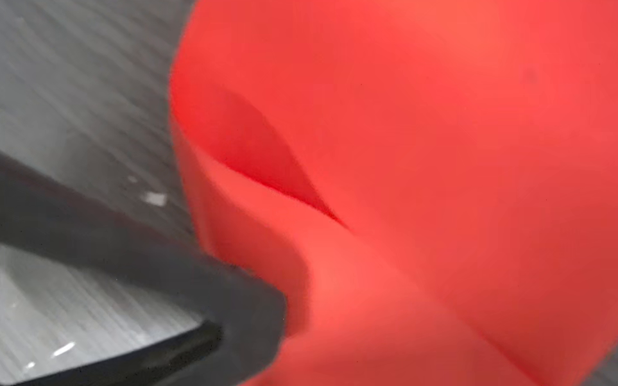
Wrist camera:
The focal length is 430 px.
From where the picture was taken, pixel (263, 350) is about four inches away.
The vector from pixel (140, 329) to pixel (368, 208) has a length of three inches.
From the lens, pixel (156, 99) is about four inches away.
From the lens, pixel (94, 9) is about four inches away.
